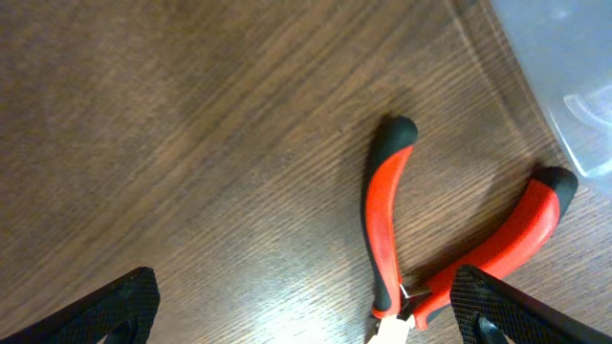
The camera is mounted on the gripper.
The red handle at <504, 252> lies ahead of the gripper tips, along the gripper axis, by 2.1 centimeters.
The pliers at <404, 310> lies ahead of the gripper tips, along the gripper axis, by 2.4 centimeters.
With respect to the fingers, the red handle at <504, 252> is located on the right.
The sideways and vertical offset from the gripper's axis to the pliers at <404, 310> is 4.4 centimeters right and 4.1 centimeters down.
